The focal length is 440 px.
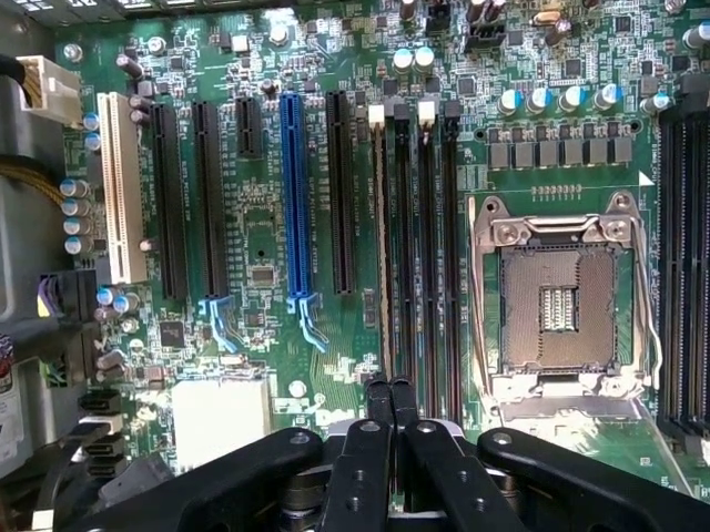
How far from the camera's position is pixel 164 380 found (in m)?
0.22

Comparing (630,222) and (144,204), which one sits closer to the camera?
(630,222)

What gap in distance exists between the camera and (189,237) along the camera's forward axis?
20.8 cm

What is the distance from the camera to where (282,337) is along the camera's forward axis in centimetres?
20.9

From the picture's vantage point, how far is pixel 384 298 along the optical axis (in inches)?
7.83

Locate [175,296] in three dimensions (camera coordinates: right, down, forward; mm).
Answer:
(-83, 12, 203)

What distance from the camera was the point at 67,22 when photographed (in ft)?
0.67

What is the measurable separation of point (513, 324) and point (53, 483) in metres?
0.21

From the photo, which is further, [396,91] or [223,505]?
[396,91]

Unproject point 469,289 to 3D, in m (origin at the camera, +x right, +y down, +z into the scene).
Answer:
(0.052, 0.008, 0.197)

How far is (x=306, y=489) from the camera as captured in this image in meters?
0.10

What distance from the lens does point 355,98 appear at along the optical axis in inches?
7.74

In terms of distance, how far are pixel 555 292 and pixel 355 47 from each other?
14.2cm

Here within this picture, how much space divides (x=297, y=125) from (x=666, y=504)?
0.576 feet

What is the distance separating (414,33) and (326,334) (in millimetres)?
142

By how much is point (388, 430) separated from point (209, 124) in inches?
6.12

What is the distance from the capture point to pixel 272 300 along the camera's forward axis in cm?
20.8

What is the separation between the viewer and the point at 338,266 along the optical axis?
198 millimetres

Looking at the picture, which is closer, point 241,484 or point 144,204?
point 241,484

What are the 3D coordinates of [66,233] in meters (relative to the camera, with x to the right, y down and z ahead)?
(-0.143, -0.019, 0.215)

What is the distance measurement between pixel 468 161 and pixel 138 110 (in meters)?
0.15
